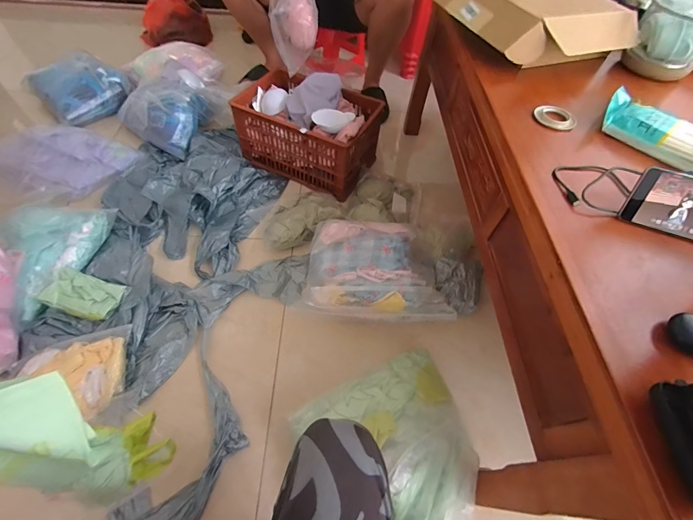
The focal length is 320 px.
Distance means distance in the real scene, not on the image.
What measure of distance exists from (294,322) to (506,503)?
0.605 metres

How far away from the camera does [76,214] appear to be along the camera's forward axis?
95.5cm

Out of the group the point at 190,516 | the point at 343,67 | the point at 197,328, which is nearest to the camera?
the point at 190,516

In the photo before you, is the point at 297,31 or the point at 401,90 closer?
the point at 297,31

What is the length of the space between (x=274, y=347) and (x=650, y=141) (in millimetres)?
888

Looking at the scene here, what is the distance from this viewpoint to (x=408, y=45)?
1669 mm

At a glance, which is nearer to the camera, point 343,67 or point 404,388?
point 404,388

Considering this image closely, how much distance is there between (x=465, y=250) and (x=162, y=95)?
1194mm

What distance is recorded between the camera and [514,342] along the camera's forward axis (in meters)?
0.558

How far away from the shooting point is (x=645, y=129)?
539mm

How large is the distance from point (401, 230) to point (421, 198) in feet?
1.102

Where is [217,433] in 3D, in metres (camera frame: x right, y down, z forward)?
(-0.291, 0.393, 0.730)

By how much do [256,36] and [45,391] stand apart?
156.6 cm

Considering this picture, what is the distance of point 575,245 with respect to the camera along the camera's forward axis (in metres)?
0.427

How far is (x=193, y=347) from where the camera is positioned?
33.52 inches

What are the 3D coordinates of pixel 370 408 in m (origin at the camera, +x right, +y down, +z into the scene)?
(0.051, 0.314, 0.683)

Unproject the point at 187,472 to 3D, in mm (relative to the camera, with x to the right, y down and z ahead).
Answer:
(-340, 454, 689)

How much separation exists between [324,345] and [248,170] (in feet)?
2.214

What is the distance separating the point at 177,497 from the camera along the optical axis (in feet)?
2.182

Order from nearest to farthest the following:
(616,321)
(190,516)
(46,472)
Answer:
(616,321) < (46,472) < (190,516)

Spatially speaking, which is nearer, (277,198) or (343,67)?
(277,198)

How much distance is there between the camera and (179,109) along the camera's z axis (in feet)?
3.850

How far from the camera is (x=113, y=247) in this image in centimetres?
96.9
